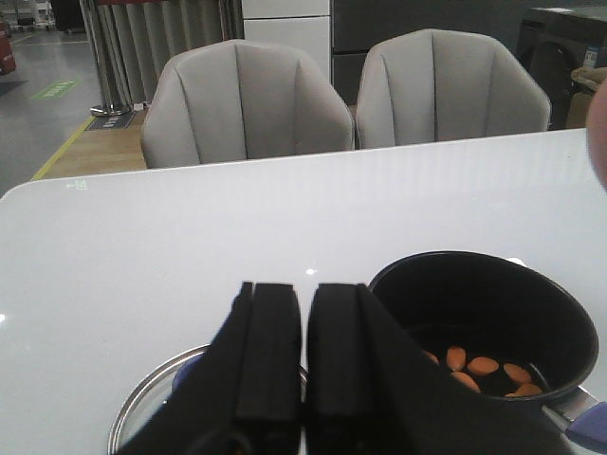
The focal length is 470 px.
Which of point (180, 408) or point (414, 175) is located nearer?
point (180, 408)

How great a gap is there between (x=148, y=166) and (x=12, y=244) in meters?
0.419

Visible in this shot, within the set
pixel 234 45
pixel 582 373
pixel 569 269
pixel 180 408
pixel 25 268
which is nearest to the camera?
pixel 180 408

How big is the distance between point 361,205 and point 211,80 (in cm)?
58.2

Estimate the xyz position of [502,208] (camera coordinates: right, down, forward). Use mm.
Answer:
(296, 0, 703)

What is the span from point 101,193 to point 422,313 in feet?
1.895

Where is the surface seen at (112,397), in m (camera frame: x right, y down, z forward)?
(-0.172, 0.170, 0.422)

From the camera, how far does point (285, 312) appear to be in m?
0.095

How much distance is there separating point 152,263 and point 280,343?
55.7 centimetres

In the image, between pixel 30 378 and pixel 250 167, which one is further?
pixel 250 167

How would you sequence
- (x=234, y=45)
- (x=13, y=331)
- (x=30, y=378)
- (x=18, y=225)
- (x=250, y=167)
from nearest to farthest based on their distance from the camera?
(x=30, y=378)
(x=13, y=331)
(x=18, y=225)
(x=250, y=167)
(x=234, y=45)

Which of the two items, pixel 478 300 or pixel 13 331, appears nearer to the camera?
pixel 478 300

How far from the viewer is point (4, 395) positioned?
1.406ft

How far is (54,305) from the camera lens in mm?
541

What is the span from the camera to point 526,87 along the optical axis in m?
1.136

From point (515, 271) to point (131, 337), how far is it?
1.250 feet

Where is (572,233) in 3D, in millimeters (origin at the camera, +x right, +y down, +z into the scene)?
(360, 34, 633)

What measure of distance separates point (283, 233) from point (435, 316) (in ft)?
0.861

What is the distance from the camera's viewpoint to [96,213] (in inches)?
28.74

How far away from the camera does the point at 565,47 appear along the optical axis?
6.494 ft

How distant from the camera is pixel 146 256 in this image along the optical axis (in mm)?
623

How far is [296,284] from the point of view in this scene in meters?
0.555

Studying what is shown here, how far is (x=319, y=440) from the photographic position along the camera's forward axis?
0.247 ft
